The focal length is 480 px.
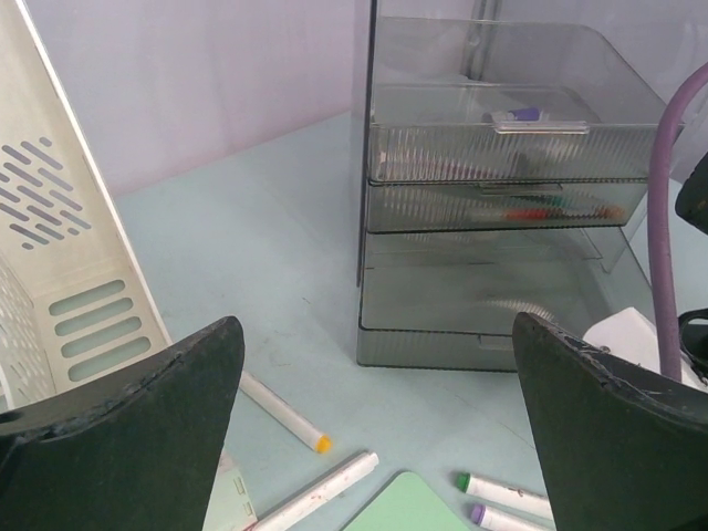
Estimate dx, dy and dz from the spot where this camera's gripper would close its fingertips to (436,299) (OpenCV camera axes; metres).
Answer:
(0.067, 0.012, 0.272)

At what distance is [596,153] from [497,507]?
0.259 metres

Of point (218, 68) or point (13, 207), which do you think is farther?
point (218, 68)

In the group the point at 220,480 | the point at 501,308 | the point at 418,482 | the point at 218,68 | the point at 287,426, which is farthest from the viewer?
the point at 218,68

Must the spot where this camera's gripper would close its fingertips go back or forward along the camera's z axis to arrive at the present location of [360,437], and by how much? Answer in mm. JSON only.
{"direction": "forward", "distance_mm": 183}

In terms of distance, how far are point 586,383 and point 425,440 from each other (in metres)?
0.259

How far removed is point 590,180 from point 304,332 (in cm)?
25.7

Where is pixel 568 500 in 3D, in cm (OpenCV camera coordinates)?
(4.8, 5.3, 10.4)

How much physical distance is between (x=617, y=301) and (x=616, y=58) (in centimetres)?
22.1

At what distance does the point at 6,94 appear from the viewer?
1.000 feet

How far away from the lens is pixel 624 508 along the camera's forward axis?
0.079 meters

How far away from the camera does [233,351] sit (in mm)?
142

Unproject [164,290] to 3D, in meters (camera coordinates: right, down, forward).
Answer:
(-0.163, 0.022, 0.419)

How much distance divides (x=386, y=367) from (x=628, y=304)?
240 mm

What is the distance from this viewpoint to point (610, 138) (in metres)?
0.336

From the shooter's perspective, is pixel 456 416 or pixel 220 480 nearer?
pixel 220 480

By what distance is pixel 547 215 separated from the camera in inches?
15.28

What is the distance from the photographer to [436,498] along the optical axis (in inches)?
11.92

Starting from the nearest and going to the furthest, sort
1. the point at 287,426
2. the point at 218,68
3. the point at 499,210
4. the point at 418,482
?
the point at 418,482 → the point at 287,426 → the point at 499,210 → the point at 218,68

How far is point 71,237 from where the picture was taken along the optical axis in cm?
38.2

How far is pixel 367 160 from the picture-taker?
1.106ft

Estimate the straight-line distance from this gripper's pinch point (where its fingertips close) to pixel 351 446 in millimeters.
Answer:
208

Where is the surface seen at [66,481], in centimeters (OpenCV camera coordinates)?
(-4.1, 3.1, 6.9)

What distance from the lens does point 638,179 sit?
0.365 metres

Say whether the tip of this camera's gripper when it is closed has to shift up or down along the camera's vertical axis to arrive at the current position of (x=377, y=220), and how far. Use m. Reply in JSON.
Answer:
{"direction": "up", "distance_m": 0.053}

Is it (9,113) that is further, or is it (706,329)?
(9,113)

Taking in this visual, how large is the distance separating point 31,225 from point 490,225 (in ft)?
1.153
